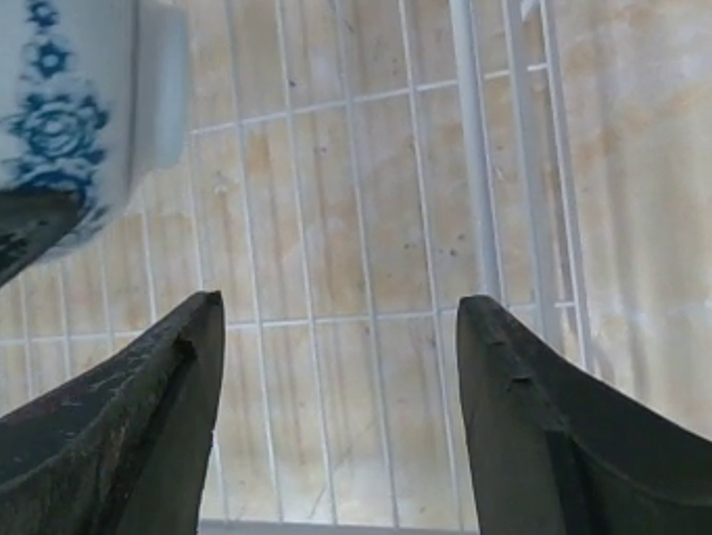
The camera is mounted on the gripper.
Input: What's the horizontal offset of the white bowl located at (65,97) from the tool tip in this view? Round it.
Output: 7 centimetres left
Input: How much more forward travel do the fingers need to be level with the white bowl located at (65,97)? Round it.
Output: 6 centimetres
Input: Say how far the tool tip is from the dish rack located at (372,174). Round it.
Output: 22 centimetres
